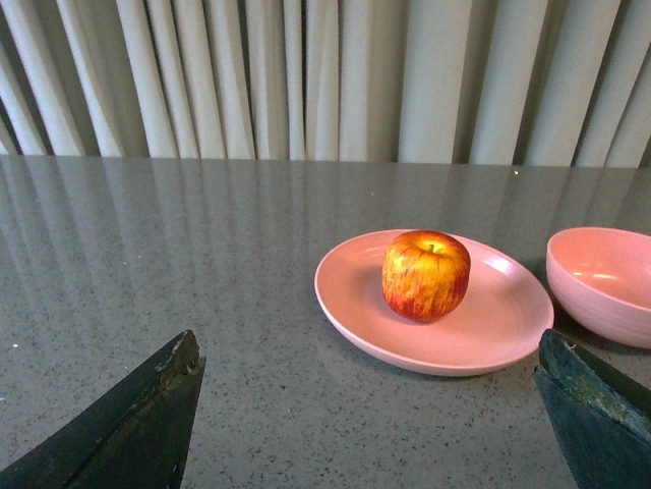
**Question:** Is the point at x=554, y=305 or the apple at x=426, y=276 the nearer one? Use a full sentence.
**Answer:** Of the point at x=554, y=305 and the apple at x=426, y=276, the one in front from the camera's view is the apple at x=426, y=276.

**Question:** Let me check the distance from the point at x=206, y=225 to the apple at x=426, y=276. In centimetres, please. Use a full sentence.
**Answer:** The 3D distance between the point at x=206, y=225 and the apple at x=426, y=276 comes to 30.6cm.

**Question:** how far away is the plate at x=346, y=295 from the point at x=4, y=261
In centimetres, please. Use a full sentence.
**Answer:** The distance separating the point at x=4, y=261 and the plate at x=346, y=295 is roughly 36.5cm.

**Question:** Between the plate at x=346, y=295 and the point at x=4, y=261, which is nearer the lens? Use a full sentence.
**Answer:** Comparing the point at x=4, y=261 and the plate at x=346, y=295, the smaller distance from the camera belongs to the plate at x=346, y=295.

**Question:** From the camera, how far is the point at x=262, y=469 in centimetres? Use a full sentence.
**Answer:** The depth of the point at x=262, y=469 is 22.6cm.

